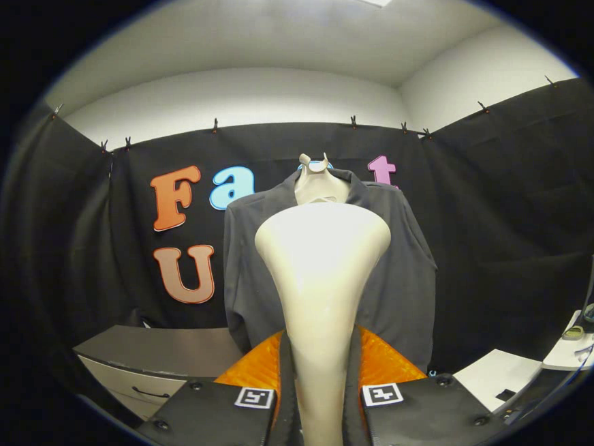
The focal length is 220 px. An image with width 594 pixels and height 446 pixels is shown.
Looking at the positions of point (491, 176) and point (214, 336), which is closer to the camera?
point (214, 336)

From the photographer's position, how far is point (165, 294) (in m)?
0.997

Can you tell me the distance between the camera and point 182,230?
1032 millimetres

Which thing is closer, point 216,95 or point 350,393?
point 350,393

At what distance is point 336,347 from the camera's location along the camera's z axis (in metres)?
0.105

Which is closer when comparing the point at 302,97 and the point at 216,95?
the point at 216,95

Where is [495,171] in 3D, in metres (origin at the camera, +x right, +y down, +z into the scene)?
(1.106, -0.372, 0.858)

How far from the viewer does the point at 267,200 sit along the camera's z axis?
0.457 metres

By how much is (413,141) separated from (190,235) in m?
1.538

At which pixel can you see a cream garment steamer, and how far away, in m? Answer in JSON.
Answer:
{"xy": [320, 270], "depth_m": 0.130}

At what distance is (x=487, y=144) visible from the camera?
88.1 centimetres

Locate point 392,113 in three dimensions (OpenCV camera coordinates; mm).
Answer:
(870, -1224, 1751)

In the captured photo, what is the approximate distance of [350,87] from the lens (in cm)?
171.3

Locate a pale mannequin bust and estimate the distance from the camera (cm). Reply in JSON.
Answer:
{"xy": [320, 181], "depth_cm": 48.6}

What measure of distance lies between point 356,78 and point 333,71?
24.6cm

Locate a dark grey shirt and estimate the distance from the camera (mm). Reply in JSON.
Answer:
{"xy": [407, 284], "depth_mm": 427}

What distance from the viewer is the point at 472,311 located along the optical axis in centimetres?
93.3

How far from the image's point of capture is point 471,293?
0.971 metres

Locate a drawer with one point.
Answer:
[135,384]

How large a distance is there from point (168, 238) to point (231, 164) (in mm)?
547

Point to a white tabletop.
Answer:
(495, 376)

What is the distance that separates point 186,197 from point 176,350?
845 millimetres
